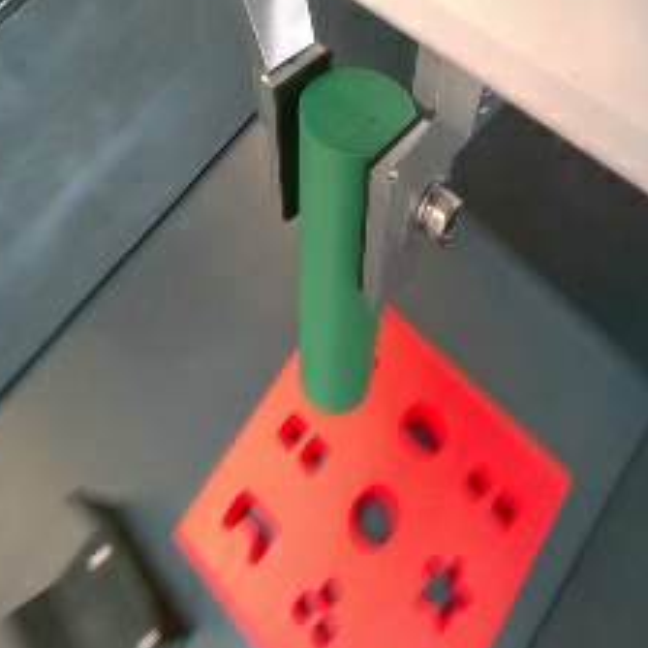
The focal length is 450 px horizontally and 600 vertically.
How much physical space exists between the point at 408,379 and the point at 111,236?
1.149ft

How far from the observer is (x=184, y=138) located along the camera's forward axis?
1.738 feet

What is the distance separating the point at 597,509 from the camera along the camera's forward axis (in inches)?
15.62

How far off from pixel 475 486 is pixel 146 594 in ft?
0.91

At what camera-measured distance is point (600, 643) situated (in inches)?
13.26

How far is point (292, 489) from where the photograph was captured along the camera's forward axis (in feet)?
1.24

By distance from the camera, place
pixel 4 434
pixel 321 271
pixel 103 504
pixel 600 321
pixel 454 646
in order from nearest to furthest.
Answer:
pixel 321 271
pixel 454 646
pixel 103 504
pixel 600 321
pixel 4 434

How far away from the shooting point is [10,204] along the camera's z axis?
1.523 ft

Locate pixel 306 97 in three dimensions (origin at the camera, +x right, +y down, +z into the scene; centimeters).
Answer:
(-0.5, -4.8, 12.6)

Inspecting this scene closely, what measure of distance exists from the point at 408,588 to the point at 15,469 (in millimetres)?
399

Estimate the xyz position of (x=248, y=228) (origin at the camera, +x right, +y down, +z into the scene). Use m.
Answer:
(-0.086, -0.082, 0.517)

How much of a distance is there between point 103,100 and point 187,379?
0.816ft

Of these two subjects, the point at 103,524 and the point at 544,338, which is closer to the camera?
the point at 103,524

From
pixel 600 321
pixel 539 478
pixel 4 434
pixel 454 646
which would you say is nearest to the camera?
pixel 454 646

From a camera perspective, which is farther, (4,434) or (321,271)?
(4,434)

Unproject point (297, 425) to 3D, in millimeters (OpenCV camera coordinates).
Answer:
(-23, 68, 406)

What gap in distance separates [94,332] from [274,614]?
307 mm

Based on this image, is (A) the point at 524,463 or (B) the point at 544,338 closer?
(A) the point at 524,463

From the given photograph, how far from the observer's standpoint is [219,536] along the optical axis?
1.223 ft

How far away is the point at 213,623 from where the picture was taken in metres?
0.40

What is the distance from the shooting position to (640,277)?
38.5 centimetres

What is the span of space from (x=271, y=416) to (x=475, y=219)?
0.27m

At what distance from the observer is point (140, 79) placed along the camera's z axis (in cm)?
50.3
